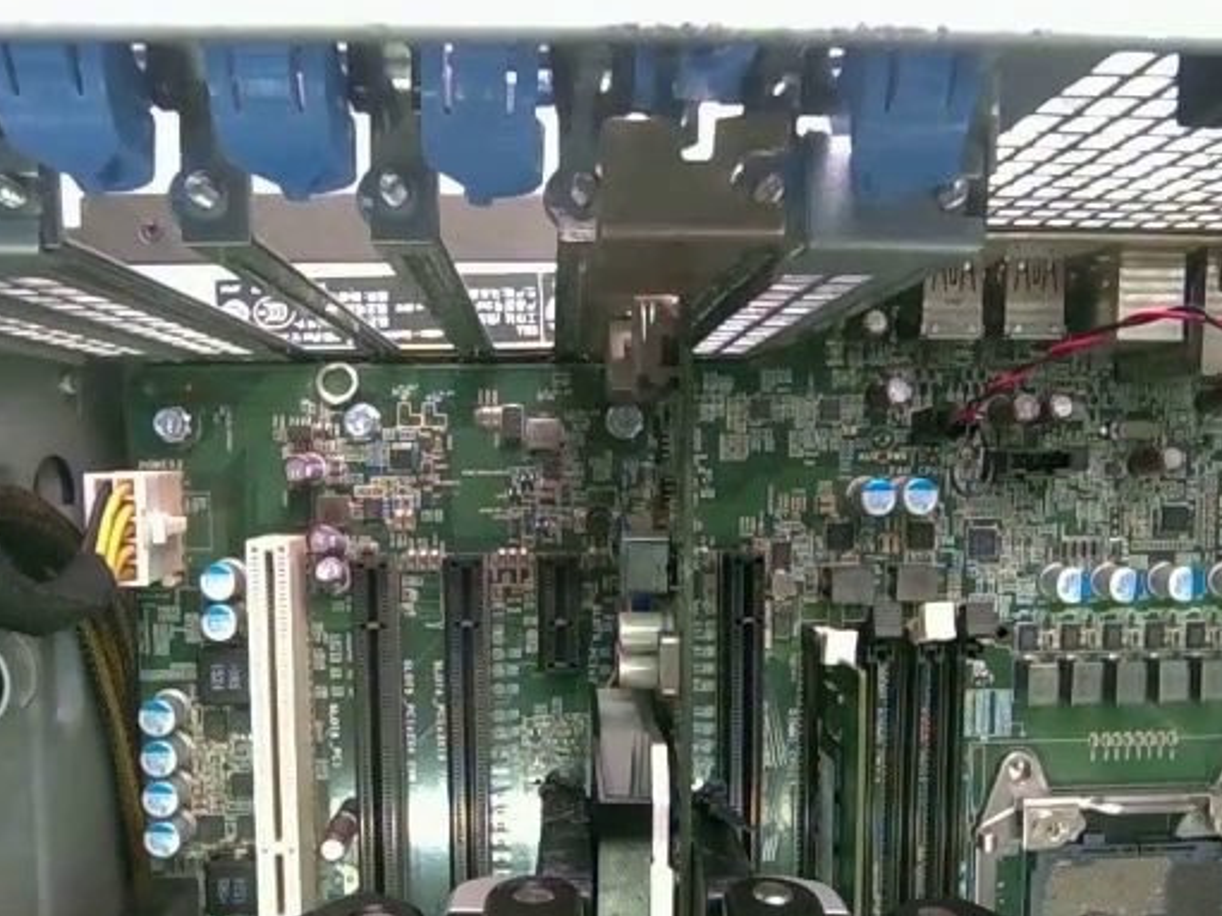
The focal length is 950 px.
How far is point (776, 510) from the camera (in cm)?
21.4
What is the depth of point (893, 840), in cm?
21.9
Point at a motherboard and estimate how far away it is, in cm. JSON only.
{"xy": [878, 446], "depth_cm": 21.4}
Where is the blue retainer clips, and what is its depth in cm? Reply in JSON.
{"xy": [477, 111], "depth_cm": 8.8}
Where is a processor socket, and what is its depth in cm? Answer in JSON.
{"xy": [1132, 864], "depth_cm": 22.1}
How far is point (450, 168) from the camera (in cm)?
9.3
